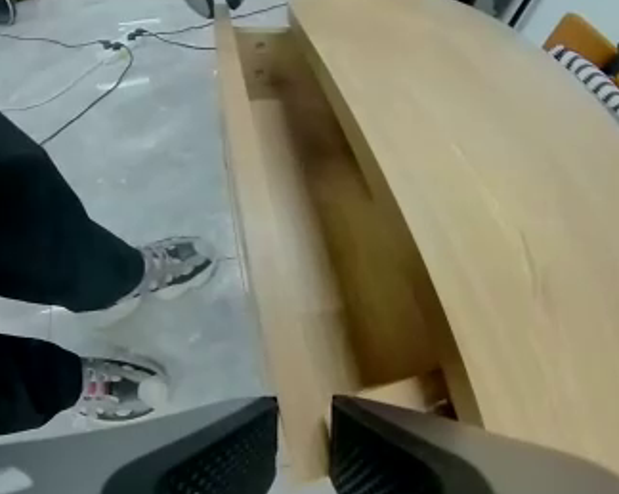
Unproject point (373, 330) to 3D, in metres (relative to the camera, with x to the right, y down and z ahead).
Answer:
(0.043, 0.056, 0.185)

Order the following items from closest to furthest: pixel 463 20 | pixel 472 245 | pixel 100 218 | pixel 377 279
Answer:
pixel 472 245
pixel 377 279
pixel 463 20
pixel 100 218

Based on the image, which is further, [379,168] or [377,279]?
[377,279]

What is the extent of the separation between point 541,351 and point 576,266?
66 millimetres

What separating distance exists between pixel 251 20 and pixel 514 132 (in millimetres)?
1381

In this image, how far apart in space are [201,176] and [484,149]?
61.4cm

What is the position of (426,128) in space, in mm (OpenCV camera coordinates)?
(66, -67, 150)

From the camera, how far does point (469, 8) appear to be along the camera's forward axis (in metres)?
0.357

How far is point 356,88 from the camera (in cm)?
15.6

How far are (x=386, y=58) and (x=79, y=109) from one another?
953mm

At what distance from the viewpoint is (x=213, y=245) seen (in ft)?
1.868

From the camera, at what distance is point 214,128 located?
0.719 meters

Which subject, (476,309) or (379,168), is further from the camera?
(379,168)

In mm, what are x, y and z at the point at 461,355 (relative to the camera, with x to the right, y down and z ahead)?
(55, 39, 93)

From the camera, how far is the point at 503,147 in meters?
0.160

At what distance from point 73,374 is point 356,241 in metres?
0.457

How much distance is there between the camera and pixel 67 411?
371 mm

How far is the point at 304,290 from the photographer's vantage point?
0.630ft

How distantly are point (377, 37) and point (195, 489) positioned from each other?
0.938 feet

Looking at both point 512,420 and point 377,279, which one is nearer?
point 512,420

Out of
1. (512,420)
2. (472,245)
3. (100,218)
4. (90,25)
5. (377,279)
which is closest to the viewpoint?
(512,420)

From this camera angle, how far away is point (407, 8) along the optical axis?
267 mm

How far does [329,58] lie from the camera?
170mm
